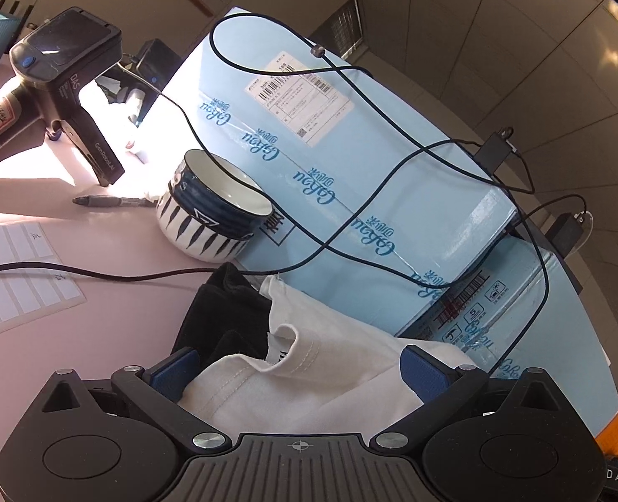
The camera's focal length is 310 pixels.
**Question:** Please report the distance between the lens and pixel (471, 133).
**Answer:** I'd say 362.7 centimeters.

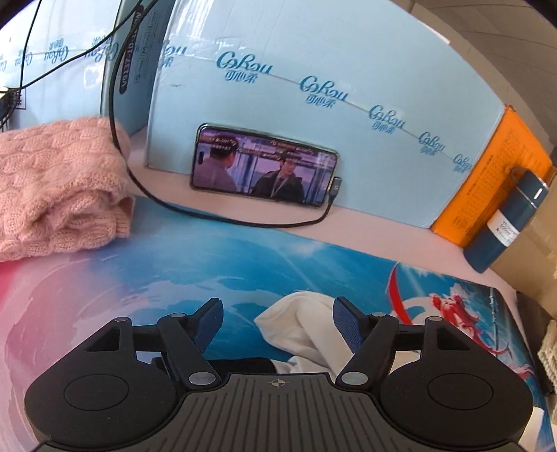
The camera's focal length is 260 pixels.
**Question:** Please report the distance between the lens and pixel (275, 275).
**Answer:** I'd say 22.6 centimeters.

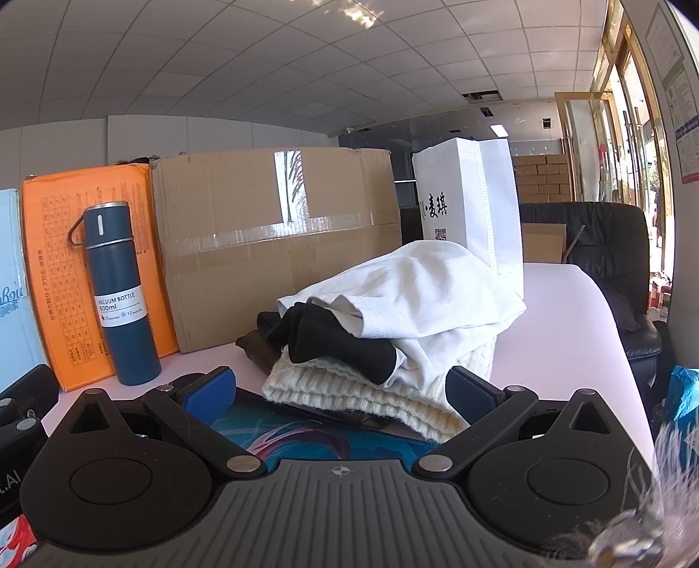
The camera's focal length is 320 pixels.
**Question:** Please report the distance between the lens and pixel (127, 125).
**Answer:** I'd say 317.1 centimeters.

